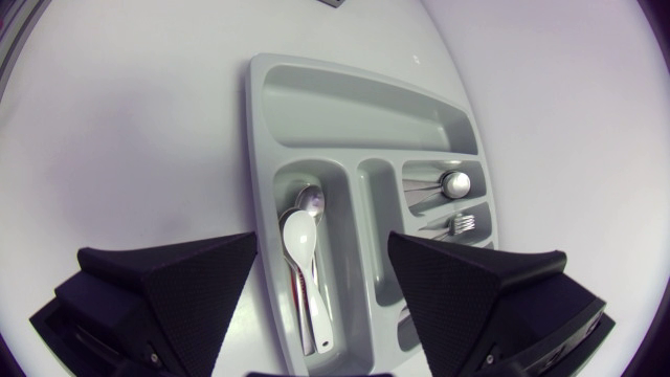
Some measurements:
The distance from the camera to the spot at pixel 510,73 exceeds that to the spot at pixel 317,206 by 0.267 meters.
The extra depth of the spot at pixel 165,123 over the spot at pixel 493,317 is 0.107 meters.
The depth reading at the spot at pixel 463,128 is 0.349 meters.
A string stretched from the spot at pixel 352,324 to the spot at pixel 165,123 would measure 0.218 meters.
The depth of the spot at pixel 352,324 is 0.172 meters.
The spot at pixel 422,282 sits 0.077 meters from the camera.
